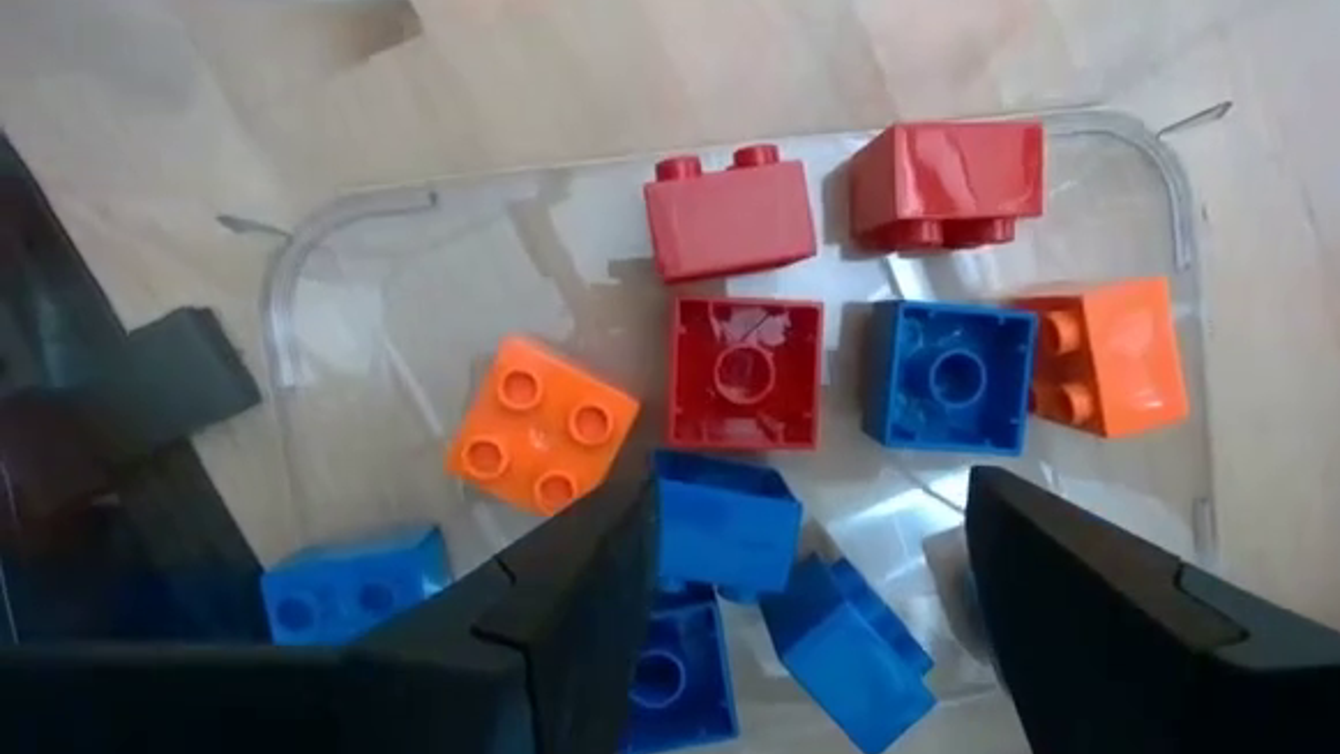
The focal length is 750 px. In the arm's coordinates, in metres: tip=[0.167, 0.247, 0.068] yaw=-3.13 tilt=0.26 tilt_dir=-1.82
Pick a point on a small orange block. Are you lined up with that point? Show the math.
Small orange block: pixel (545, 427)
Where the gripper would land: (775, 423)
Offset right in the image ≈ -0.049 m
Offset up in the image ≈ -0.001 m
Image right, in the arm's axes = (cos(yaw), sin(yaw)) = (cos(-3.13), sin(-3.13)) = (-1.000, -0.012)
Image up, in the arm's axes = (-sin(yaw), cos(yaw)) = (0.012, -1.000)
Move = offset right × image right + offset up × image up = -0.049 × (-1.000, -0.012) + (-0.001) × (0.012, -1.000) = (0.049, 0.002) m
Target = tip + move = (0.167, 0.247) + (0.049, 0.002) = (0.216, 0.249) m
Distance to move = √(0.049² + 0.002²) = 0.049 m
Lined up (within 0.02 m)? 0.049 ≥ 0.02, so no
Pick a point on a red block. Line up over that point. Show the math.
Red block: pixel (746, 340)
Where the gripper would land: (775, 423)
Offset right in the image ≈ -0.007 m
Offset up in the image ≈ 0.017 m
Image right, in the arm's axes = (cos(yaw), sin(yaw)) = (cos(-3.13), sin(-3.13)) = (-1.000, -0.012)
Image up, in the arm's axes = (-sin(yaw), cos(yaw)) = (0.012, -1.000)
Move = offset right × image right + offset up × image up = -0.007 × (-1.000, -0.012) + 0.017 × (0.012, -1.000) = (0.007, -0.017) m
Target = tip + move = (0.167, 0.247) + (0.007, -0.017) = (0.174, 0.230) m
Distance to move = √(0.007² + (-0.017)²) = 0.018 m
Lined up before moving (within 0.02 m)? 0.018 < 0.02, so yes
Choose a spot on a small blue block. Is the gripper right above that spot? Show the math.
Small blue block: pixel (951, 351)
Where the gripper would land: (775, 423)
Offset right in the image ≈ 0.039 m
Offset up in the image ≈ 0.015 m
Image right, in the arm's axes = (cos(yaw), sin(yaw)) = (cos(-3.13), sin(-3.13)) = (-1.000, -0.012)
Image up, in the arm's axes = (-sin(yaw), cos(yaw)) = (0.012, -1.000)
Move = offset right × image right + offset up × image up = 0.039 × (-1.000, -0.012) + 0.015 × (0.012, -1.000) = (-0.039, -0.015) m
Target = tip + move = (0.167, 0.247) + (-0.039, -0.015) = (0.128, 0.232) m
Distance to move = √((-0.039)² + (-0.015)²) = 0.042 m
Lined up (within 0.02 m)? 0.042 ≥ 0.02, so no
